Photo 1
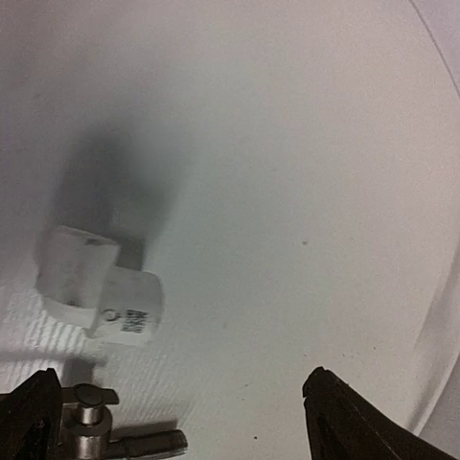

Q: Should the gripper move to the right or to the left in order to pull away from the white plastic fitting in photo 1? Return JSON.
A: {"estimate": "right"}
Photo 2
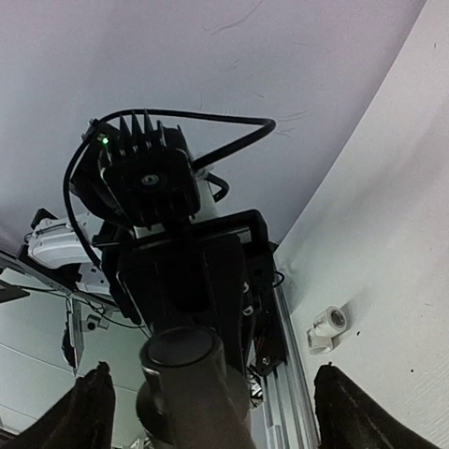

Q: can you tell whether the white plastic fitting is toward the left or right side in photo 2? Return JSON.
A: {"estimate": "right"}
